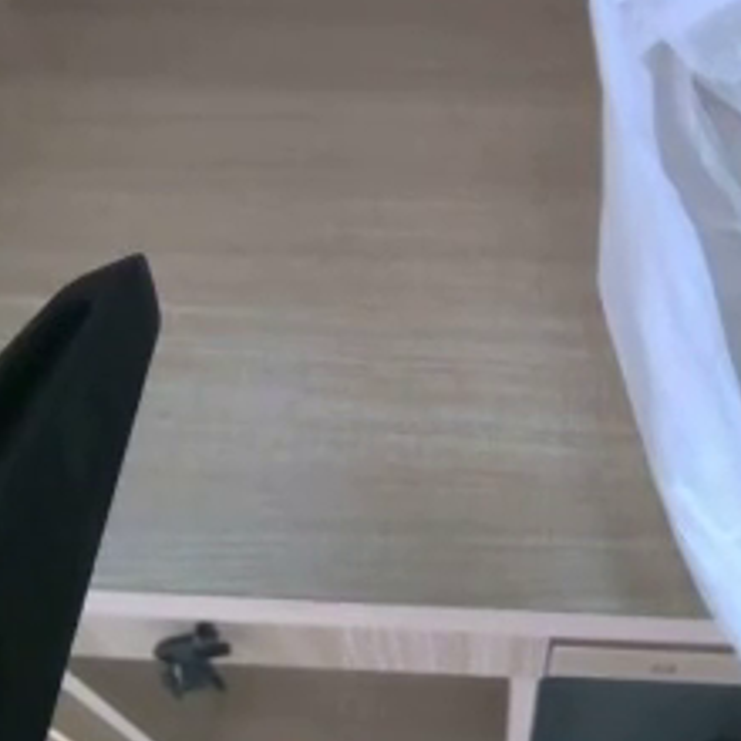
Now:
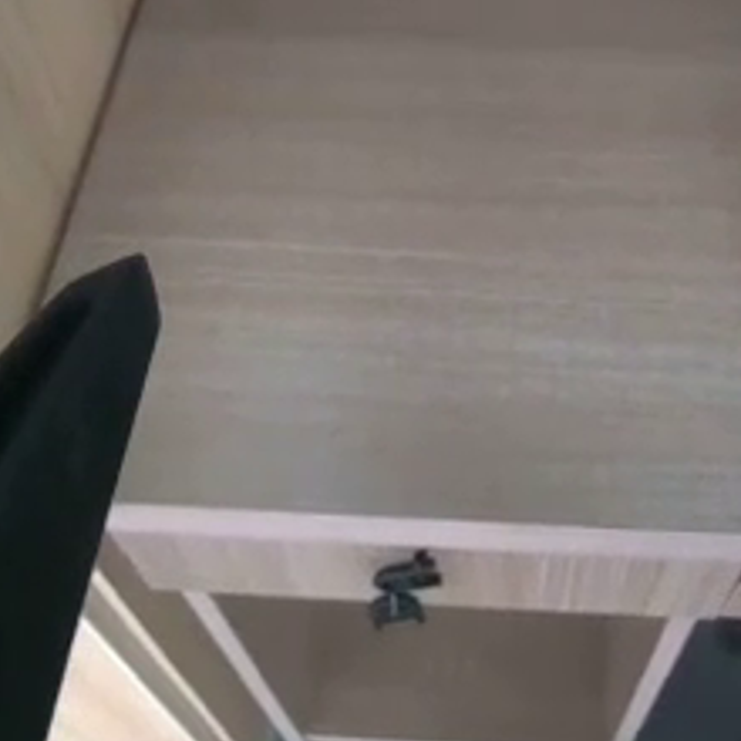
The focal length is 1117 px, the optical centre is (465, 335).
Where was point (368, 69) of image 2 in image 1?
[184, 113]
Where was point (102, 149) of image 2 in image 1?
out of view
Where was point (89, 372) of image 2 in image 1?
on the gripper
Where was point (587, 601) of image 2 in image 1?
[408, 661]
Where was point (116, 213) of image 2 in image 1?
out of view
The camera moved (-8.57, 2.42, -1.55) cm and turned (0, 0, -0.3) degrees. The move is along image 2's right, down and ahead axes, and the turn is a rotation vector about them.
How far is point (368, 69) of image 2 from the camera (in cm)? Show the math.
Match in image 1: (184, 113)
Lens distortion: small
With the camera's turn undone = (184, 113) rotated by (0, 0, 0.3) degrees = (185, 112)
Disparity in x = 185 - 368 = -183 px
Pixels from centre = 185 - 465 = -280 px
Depth = (focal length * move right - pixels from centre * move ahead) / disparity = (1117 * (-8.57) - (-280) * (-1.55)) / (-183) = (-9572.69 - 434) / (-183) = -10006.69 / (-183) = 54.7 cm
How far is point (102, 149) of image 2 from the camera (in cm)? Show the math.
Match in image 1: out of view, so can't triangulate
Estimated depth: about 51.6 cm
